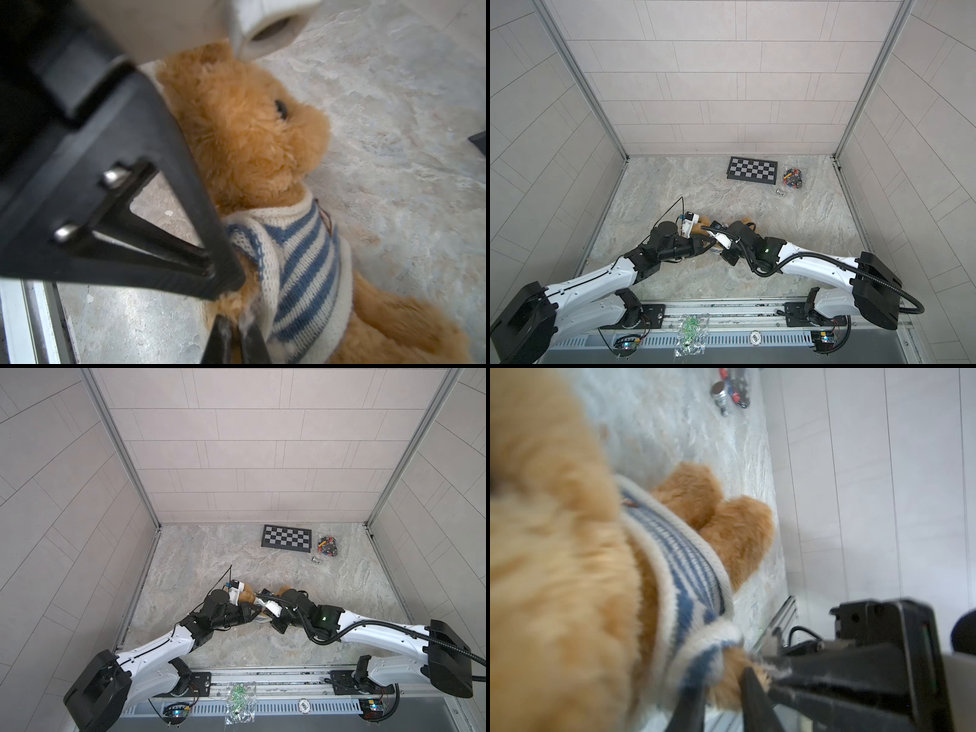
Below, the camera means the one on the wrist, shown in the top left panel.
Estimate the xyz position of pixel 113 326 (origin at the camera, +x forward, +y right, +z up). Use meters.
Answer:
(0.185, -0.127, -0.133)

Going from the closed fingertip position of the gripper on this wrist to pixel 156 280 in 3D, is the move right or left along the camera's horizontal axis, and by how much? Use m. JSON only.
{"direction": "left", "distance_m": 0.025}

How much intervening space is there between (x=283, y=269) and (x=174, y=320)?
0.494 feet

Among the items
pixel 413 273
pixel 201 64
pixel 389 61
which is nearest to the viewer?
pixel 201 64

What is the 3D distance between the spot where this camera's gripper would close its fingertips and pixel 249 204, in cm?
5.4

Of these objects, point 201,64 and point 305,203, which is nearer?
point 201,64

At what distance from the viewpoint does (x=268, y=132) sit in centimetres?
11.9

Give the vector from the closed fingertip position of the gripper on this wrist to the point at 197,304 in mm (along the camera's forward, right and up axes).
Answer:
(108, -40, -60)

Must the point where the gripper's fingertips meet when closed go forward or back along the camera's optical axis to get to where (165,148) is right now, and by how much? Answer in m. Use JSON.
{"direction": "back", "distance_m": 0.033}

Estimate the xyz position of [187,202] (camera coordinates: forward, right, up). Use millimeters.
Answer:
(67, -19, -6)

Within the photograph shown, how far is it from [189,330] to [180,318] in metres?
0.013

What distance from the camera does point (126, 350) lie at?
0.178 m

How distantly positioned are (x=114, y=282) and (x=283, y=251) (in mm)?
80

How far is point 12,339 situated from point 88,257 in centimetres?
23.5

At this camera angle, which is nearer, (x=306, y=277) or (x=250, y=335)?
(x=250, y=335)

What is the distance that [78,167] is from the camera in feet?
0.159

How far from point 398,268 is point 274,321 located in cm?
20.8

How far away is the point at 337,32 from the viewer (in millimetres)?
404

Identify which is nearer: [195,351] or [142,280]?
[142,280]

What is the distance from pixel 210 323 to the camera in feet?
0.277

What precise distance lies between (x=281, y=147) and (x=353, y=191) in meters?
0.191

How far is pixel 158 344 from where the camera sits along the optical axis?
0.598 ft

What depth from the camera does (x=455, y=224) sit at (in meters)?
0.264

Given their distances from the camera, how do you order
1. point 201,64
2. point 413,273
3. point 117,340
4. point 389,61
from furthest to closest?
point 389,61, point 413,273, point 117,340, point 201,64

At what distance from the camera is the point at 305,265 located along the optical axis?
0.379 ft

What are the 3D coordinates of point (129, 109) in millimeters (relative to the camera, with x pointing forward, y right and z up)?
(50, -28, 17)

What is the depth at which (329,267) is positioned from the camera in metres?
0.126
